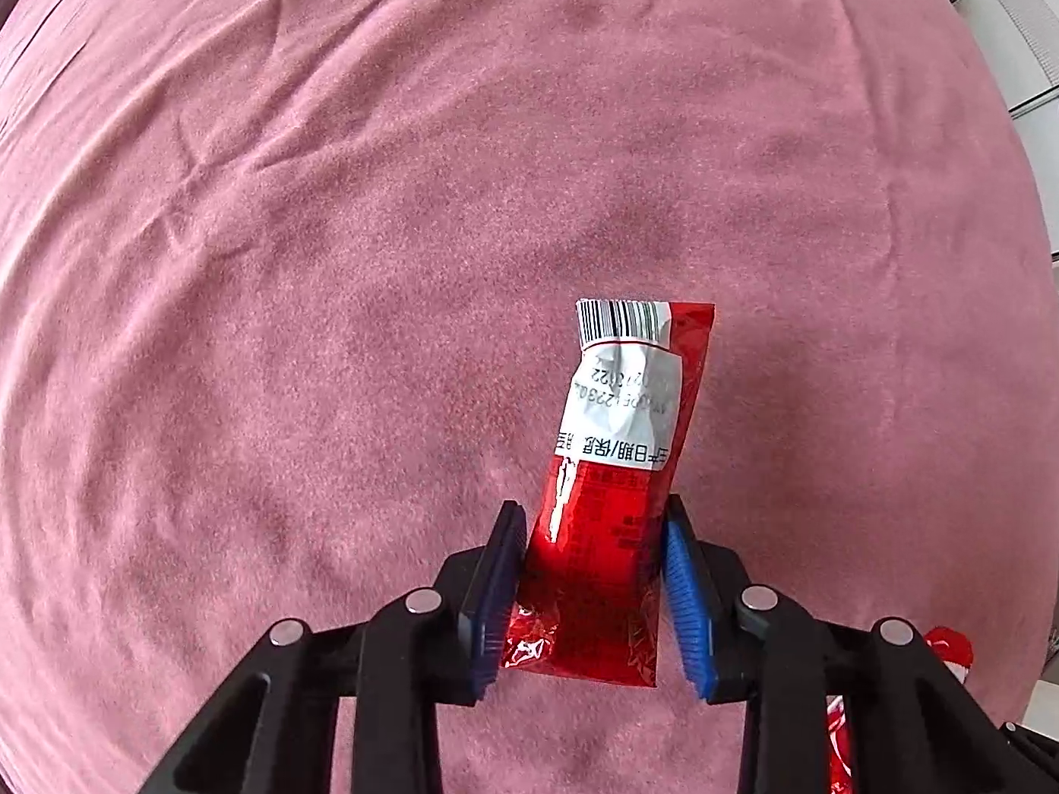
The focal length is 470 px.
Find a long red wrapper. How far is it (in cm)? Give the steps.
Position in the image: (627, 438)
Endpoints: (548, 477), (669, 496)
Size in pixels = sqrt((669 - 548)**2 + (496 - 477)**2) = 122 px
Real size ~ 2.8 cm
Depth = focal length * real size / size in pixels = 470 * 2.8 / 122 = 10.8 cm
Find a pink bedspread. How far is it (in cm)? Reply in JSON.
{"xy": [360, 193], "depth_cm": 13.1}
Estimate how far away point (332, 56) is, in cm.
12.9
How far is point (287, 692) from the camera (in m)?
0.050
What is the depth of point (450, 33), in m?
0.141
